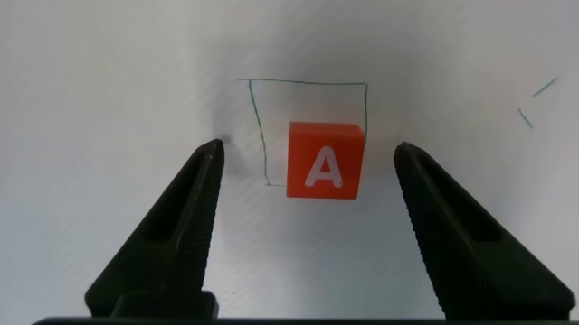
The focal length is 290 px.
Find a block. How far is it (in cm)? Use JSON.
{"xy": [327, 143], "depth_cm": 11.3}
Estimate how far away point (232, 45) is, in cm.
11.5
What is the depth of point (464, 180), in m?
0.14
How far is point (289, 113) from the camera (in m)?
0.12
